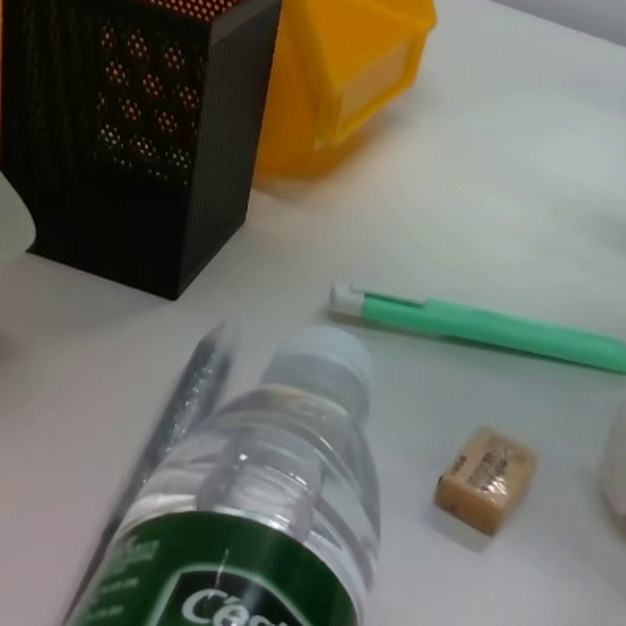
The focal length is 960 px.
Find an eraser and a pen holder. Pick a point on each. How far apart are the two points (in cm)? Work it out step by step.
Eraser: pixel (480, 491), depth ≈ 29.5 cm
Pen holder: pixel (139, 30), depth ≈ 30.7 cm
Offset across the image ≈ 18.0 cm
Depth offset = 30.7 − 29.5 = 1.2 cm
Total distance = √(offset across the image² + depth offset²) = √(18.0² + 1.2²) = 18.0 cm
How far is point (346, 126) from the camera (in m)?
0.450
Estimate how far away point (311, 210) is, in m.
0.442
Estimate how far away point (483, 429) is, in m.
0.320
